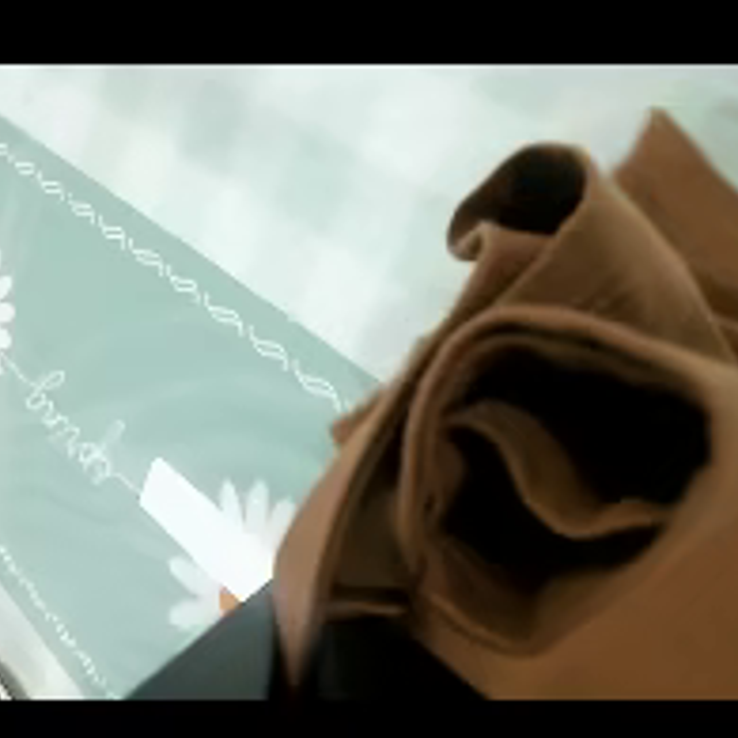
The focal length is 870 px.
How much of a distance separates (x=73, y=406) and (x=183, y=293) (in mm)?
123

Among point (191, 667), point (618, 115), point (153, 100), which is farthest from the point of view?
point (153, 100)

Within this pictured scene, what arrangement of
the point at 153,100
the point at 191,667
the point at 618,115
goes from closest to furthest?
the point at 191,667
the point at 618,115
the point at 153,100

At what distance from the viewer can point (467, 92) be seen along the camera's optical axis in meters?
0.353

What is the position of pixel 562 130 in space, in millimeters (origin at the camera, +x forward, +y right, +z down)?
(327, 69, -86)

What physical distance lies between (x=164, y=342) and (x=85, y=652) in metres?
0.207

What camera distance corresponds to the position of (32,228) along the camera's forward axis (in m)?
0.555

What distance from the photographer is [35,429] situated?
1.808 feet

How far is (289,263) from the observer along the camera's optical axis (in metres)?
0.411

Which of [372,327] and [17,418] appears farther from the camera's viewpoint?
[17,418]

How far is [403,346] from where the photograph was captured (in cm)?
36.8

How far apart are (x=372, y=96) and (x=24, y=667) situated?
43.6 centimetres

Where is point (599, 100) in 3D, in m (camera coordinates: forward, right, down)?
(0.319, 0.080, -0.093)

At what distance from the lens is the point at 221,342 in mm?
440

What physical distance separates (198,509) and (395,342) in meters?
0.155

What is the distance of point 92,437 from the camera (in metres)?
0.512

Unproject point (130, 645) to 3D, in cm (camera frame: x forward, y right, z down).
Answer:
(48.9, -13.9, 16.2)

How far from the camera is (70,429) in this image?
527 millimetres

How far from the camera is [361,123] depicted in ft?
1.266

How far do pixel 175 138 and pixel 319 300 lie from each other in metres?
0.138

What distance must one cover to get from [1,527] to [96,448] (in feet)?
0.428

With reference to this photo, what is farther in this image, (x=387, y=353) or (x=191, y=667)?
(x=387, y=353)

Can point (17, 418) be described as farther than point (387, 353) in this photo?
Yes
